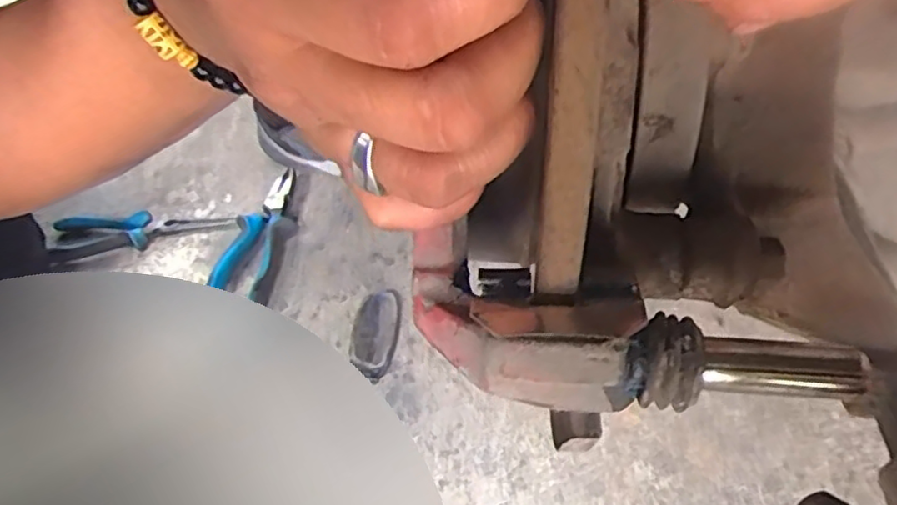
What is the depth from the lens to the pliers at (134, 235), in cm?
66.6
